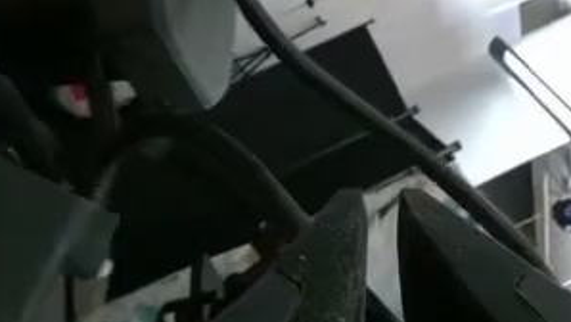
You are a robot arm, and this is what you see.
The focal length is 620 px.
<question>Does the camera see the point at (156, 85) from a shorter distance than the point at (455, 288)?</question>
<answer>no</answer>
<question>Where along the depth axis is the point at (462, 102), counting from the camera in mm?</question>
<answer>3626</answer>
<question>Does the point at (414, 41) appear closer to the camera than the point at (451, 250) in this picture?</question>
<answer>no</answer>
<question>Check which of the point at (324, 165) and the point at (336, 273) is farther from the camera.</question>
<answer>point at (324, 165)</answer>
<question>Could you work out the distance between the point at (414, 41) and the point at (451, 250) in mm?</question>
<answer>3478</answer>
